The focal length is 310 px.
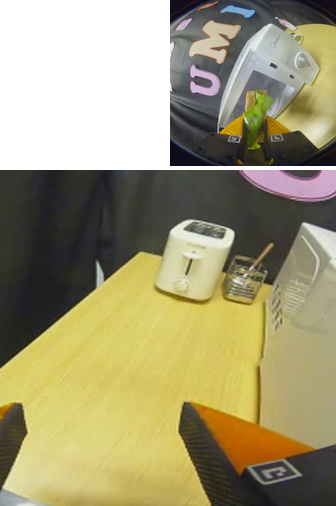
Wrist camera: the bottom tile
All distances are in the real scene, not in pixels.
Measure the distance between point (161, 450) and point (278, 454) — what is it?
25.3 cm

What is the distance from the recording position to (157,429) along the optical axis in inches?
13.88

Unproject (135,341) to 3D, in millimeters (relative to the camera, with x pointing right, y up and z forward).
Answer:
(-51, -6, 476)

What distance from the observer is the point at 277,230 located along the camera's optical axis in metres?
0.676

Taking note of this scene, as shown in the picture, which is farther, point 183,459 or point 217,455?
point 183,459

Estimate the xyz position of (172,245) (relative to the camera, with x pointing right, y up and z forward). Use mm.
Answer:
(12, 195, 545)

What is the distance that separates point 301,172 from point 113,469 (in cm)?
73.7

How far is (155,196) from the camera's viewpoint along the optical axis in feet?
2.234

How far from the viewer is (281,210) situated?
2.104 feet

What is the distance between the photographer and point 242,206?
26.06 inches

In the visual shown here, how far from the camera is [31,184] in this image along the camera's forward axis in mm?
430

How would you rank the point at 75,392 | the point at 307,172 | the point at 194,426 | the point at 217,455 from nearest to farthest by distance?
the point at 217,455, the point at 194,426, the point at 75,392, the point at 307,172

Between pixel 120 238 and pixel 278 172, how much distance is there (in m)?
0.454

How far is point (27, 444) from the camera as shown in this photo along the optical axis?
0.943 feet

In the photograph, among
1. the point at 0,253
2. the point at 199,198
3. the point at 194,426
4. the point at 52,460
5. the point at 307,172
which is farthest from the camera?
the point at 199,198

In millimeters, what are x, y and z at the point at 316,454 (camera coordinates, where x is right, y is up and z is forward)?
(53, -46, 89)

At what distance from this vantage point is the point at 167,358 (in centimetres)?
46.1

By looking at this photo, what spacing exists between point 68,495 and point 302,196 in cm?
76.5

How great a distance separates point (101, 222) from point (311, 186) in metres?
0.552

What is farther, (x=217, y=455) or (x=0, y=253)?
(x=0, y=253)

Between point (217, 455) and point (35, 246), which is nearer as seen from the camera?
point (217, 455)

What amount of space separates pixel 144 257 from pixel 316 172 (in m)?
0.504

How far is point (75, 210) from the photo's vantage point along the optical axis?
1.964 feet
